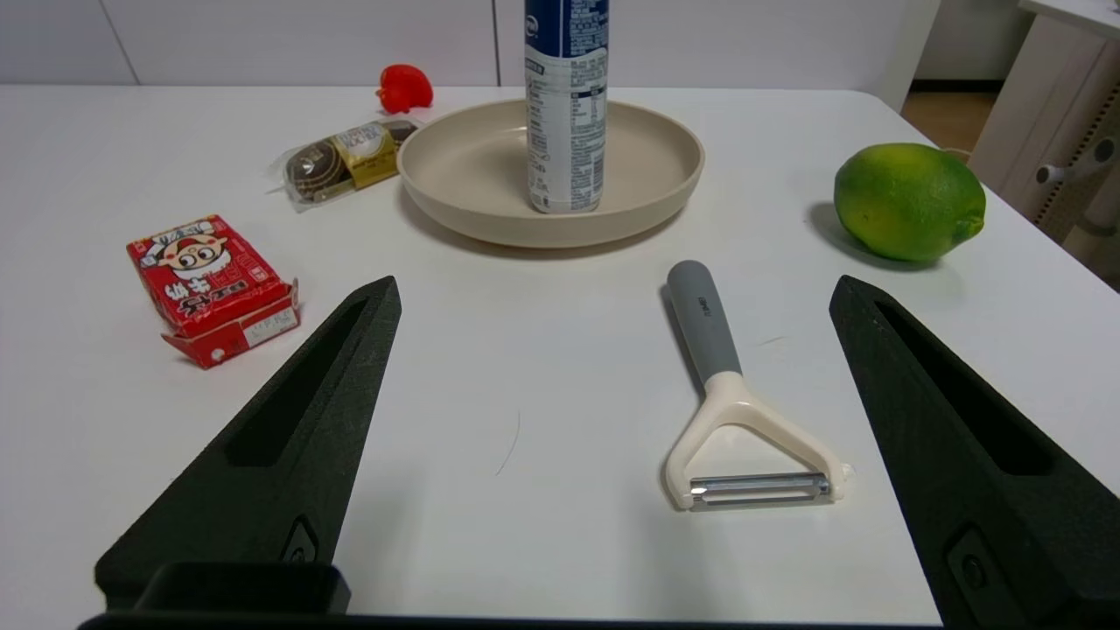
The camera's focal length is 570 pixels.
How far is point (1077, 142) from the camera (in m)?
1.173
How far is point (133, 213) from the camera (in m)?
0.395
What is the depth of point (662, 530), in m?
0.207
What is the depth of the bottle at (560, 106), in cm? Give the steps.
True size ≈ 4.6 cm
Edge pixels: (527, 106), (605, 106)
Apparent size = 605 − 527 = 78 px
Depth = focal length × true size ÷ apparent size = 570 × 4.6 ÷ 78 = 33.6 cm
